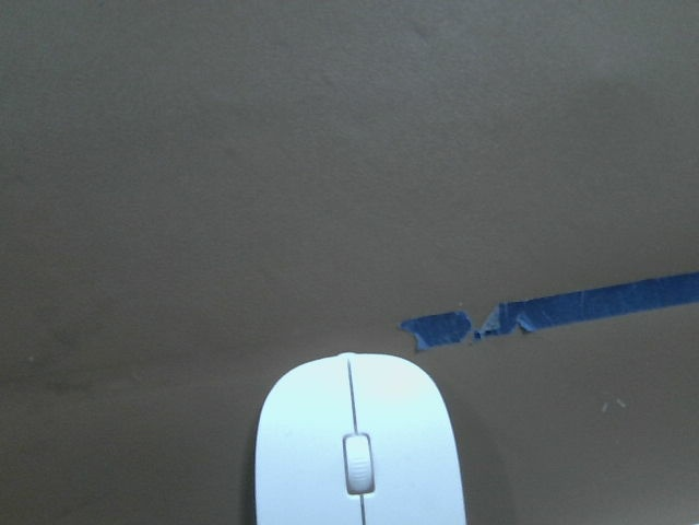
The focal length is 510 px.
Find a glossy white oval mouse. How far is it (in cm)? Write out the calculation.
Position in the image: (355, 447)
Edge pixels: (257, 439), (453, 439)
Apparent span = 453 - 257 = 196 px
True span ~ 5.5 cm
Depth = focal length * true span / apparent span = 510 * 5.5 / 196 = 14.3 cm
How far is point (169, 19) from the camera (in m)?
0.147
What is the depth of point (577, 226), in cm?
16.1
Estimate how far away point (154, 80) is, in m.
0.148
